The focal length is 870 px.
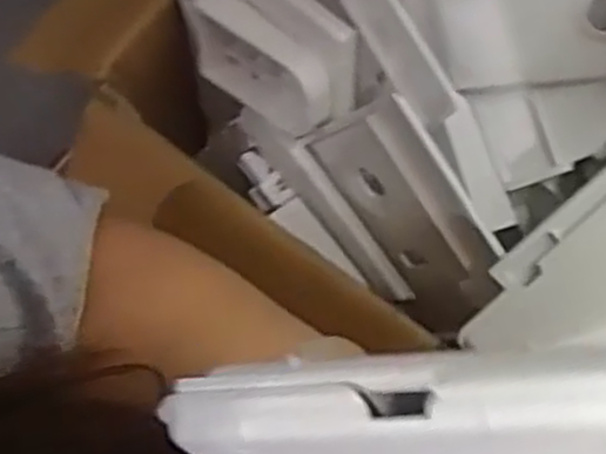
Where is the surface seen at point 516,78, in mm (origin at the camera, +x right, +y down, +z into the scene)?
(101, -71, 399)

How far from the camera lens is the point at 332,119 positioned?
0.426 metres

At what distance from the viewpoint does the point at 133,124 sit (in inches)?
18.69

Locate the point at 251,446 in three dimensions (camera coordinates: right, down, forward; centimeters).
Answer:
(-0.8, 3.5, 14.1)

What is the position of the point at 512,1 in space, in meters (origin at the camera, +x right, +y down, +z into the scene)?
(0.093, -0.101, 0.375)

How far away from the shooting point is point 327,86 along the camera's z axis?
16.38 inches

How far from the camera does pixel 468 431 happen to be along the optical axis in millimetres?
124

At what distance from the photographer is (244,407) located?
5.48 inches

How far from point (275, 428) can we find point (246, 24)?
0.319 metres

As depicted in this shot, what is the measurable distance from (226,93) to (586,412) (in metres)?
0.379

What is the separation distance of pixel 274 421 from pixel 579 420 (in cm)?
4.7

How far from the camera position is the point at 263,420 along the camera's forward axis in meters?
0.139

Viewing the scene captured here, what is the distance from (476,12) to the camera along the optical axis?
0.382 meters

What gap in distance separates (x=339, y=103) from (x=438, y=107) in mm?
52

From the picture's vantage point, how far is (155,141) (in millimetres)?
474

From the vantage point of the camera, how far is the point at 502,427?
12.2cm
